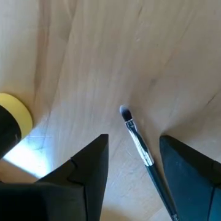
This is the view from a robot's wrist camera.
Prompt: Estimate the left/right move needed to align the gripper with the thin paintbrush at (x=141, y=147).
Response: right 0.2cm

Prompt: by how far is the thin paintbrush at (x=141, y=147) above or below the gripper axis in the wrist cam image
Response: down 0.4cm

